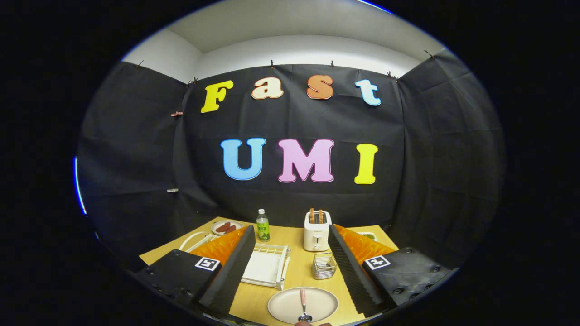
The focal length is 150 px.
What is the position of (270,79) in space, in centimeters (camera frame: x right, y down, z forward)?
(-17.7, -79.1, 93.2)

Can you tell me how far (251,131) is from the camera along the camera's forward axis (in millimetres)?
929

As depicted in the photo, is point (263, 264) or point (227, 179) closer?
point (263, 264)

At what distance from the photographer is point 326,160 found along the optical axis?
0.926 meters

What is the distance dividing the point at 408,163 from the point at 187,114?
182.8 centimetres

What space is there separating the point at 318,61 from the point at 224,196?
147.3cm

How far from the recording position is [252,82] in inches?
36.49

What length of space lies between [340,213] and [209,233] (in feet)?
2.779

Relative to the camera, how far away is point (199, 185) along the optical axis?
0.987 metres

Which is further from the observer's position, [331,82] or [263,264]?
[331,82]

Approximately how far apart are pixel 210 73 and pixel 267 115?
922 millimetres

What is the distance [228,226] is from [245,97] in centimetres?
102.4

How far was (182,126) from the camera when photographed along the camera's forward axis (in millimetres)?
930

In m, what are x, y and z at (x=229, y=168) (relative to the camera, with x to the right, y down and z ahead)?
(-0.440, -0.008, 0.943)

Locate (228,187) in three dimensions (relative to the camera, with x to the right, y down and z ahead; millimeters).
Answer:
(-453, 147, 956)

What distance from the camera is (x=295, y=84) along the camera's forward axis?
3.033ft

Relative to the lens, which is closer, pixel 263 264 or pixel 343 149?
pixel 263 264

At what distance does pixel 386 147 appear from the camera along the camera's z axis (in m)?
0.920

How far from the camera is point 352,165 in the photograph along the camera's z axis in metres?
0.927

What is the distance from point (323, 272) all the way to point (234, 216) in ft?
2.685

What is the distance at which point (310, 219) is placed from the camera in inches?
25.70
